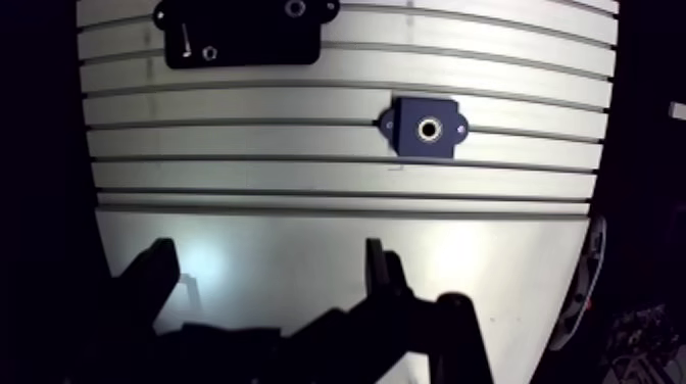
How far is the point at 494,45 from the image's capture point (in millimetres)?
456

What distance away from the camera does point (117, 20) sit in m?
0.438

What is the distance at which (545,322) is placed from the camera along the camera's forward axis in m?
0.621

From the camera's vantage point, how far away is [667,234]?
1624mm

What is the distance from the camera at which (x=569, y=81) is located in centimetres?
47.1

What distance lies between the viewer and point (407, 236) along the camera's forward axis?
0.553 metres

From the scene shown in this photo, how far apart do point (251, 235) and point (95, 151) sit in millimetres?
277

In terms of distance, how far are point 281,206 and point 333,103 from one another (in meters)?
0.161

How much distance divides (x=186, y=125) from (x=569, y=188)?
575 millimetres

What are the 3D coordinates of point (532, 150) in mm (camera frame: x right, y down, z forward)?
(279, -75, 513)

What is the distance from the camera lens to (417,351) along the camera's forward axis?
0.121m

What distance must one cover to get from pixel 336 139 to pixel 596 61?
1.329 feet

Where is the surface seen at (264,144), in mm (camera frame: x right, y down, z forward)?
(-98, -77, 509)

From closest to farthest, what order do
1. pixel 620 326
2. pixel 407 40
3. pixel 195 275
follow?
pixel 407 40
pixel 195 275
pixel 620 326

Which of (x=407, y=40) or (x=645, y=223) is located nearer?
(x=407, y=40)

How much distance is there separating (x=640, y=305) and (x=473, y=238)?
212.0cm

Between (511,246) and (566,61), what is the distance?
29.1cm

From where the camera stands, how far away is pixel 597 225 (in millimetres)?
549

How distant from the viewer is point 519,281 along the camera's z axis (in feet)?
1.921

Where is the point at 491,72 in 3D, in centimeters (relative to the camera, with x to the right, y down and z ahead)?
(20.2, -17.3, 47.1)

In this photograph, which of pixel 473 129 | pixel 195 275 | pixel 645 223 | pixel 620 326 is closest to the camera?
pixel 473 129

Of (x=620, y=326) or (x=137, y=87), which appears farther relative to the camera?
(x=620, y=326)

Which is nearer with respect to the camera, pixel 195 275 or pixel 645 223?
pixel 195 275
